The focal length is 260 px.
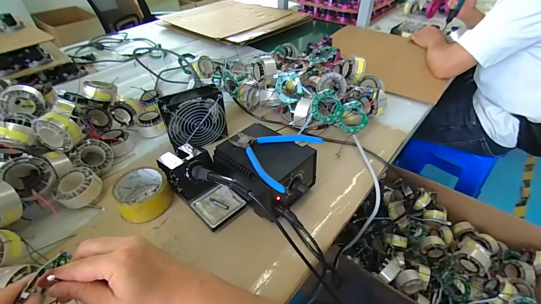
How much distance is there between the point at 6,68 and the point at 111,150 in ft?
1.782

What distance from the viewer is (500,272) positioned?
782mm

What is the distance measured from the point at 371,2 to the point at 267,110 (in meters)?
0.755

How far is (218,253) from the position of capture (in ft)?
1.274

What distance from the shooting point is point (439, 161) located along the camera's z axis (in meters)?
1.402

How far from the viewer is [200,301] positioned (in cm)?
27.6

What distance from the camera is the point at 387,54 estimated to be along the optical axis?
3.517 ft

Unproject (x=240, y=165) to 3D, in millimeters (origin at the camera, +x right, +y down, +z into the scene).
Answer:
(-46, 21, 408)

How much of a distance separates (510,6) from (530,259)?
2.321 ft

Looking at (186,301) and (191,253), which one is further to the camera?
(191,253)

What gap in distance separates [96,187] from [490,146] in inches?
44.36

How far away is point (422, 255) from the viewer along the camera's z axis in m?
0.776

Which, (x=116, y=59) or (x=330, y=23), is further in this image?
(x=330, y=23)

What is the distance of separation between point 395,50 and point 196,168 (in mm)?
968

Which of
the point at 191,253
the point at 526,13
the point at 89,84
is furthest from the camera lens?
the point at 526,13

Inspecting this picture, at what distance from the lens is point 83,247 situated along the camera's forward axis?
28.3 cm

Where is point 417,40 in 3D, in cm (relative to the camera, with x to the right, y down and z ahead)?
(54.0, -40.9, 97.1)

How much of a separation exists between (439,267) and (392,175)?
0.337m

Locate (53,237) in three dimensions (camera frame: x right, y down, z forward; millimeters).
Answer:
(-339, 134, 413)

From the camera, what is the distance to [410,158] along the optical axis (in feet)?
3.770

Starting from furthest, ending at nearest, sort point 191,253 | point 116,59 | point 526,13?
point 116,59 > point 526,13 > point 191,253

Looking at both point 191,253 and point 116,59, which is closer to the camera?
point 191,253

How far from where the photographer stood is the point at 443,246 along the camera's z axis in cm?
75.8
